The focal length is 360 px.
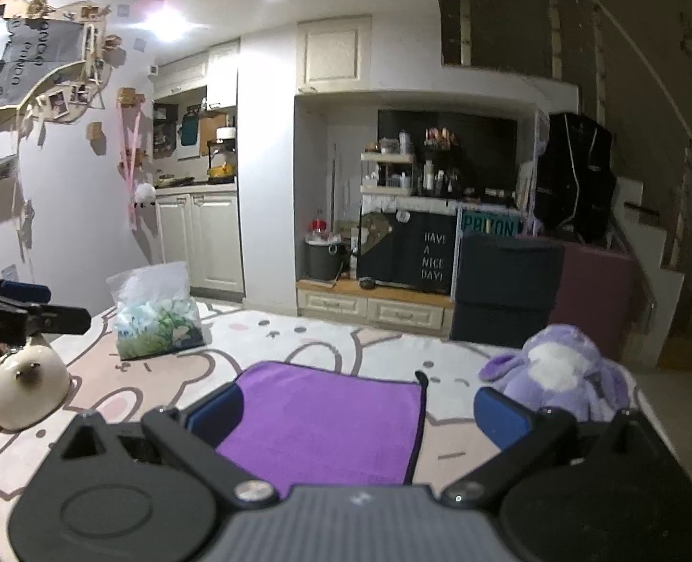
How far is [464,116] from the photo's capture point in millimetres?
2132

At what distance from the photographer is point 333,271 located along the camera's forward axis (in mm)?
2437

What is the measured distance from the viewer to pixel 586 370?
0.436 meters

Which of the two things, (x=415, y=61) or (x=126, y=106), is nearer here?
(x=126, y=106)

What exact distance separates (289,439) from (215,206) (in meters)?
2.373

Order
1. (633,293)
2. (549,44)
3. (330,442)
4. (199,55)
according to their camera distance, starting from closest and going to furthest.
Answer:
(330,442), (549,44), (633,293), (199,55)

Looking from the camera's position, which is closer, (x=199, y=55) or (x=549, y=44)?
(x=549, y=44)

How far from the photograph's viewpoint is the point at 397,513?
49 mm

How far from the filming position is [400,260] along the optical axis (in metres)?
2.249

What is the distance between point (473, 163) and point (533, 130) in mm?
559

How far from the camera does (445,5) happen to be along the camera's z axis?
153.9 centimetres

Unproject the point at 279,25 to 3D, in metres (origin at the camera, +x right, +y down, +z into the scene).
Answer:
(-0.443, -1.660, 1.859)

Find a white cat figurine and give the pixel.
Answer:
(24,388)

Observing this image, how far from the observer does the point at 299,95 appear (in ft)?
6.611

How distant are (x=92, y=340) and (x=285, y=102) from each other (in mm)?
1889

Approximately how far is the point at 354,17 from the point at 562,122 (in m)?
1.327

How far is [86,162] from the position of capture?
2.971 ft

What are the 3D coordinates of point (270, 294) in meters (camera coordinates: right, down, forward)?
(-0.548, 0.097, 2.545)
